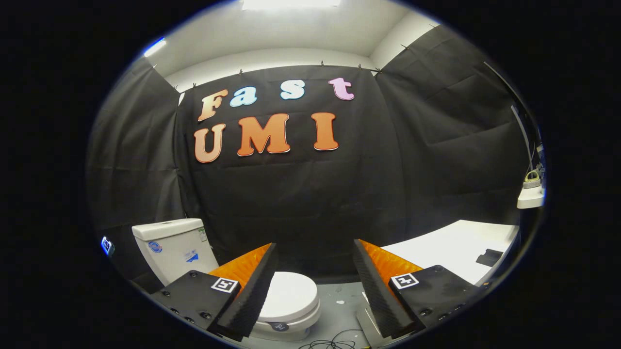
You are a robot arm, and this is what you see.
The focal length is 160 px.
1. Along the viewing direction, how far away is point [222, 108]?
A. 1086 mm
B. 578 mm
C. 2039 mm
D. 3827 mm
A. 1086 mm
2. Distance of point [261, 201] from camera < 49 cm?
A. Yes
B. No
B. No
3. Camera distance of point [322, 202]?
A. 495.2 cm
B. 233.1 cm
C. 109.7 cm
C. 109.7 cm
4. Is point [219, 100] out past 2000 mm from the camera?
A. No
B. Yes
A. No
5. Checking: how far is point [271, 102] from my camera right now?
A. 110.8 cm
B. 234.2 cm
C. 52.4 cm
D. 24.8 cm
A. 110.8 cm
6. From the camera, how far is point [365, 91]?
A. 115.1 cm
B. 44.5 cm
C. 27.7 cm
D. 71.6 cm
A. 115.1 cm
